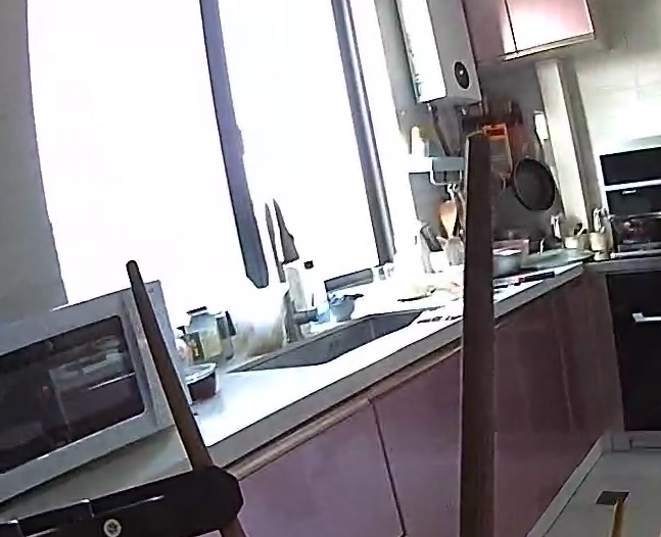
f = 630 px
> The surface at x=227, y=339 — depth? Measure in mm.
1583 mm.
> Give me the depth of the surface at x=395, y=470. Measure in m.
1.195 m.
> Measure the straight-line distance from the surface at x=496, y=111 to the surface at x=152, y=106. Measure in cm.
160.7 cm.
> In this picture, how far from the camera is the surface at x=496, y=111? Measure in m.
2.703 m.
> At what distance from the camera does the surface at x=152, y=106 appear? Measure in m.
1.673 m.
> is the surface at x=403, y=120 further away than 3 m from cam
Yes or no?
No.
